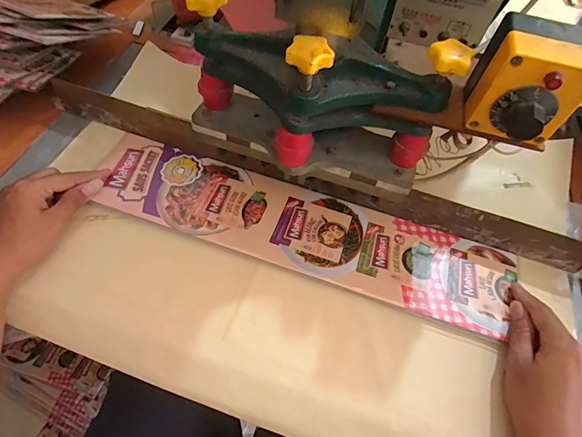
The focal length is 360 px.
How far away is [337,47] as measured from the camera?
1.051 feet

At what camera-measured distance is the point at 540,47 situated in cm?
27.6

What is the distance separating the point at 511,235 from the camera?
443mm

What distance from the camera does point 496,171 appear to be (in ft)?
1.70

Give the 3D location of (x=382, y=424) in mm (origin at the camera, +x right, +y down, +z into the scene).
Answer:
(90, 203, 358)

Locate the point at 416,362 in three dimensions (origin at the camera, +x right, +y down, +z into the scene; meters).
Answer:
(0.133, 0.152, 0.384)

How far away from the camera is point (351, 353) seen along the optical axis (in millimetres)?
383

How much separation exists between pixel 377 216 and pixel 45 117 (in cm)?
50.2

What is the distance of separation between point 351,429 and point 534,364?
18.6cm

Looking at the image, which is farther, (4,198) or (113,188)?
(113,188)

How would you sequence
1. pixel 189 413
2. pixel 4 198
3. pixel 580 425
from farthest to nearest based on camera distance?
pixel 189 413 → pixel 4 198 → pixel 580 425

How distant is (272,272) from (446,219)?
0.23 metres

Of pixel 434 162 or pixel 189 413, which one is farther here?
pixel 189 413

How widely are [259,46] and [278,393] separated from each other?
343 millimetres

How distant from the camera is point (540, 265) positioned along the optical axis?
18.35 inches

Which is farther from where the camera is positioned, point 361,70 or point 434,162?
point 434,162

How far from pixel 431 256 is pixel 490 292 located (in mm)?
76

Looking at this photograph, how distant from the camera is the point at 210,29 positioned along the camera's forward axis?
0.35 m

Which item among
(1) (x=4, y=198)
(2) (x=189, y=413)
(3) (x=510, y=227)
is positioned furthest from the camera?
(2) (x=189, y=413)

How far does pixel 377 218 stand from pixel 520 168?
0.23m

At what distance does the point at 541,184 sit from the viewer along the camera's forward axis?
0.51 m

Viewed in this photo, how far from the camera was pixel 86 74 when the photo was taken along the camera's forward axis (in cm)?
57.8

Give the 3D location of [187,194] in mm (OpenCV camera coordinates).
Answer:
(-135, -31, 475)
